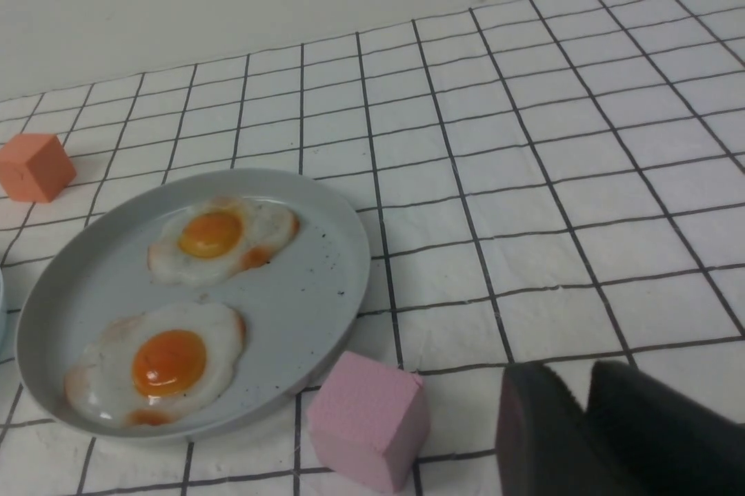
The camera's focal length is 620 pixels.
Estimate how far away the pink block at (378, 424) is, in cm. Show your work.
True size ≈ 4.7 cm
Opposite edges: (315, 394), (422, 445)
Size in pixels = √((422 - 315)² + (445 - 394)²) = 119 px
Distance from the camera = focal length × true size / size in pixels = 620 × 4.7 / 119 = 24.5 cm
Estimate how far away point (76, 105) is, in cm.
55.6
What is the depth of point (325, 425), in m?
0.233
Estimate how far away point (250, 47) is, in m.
0.557
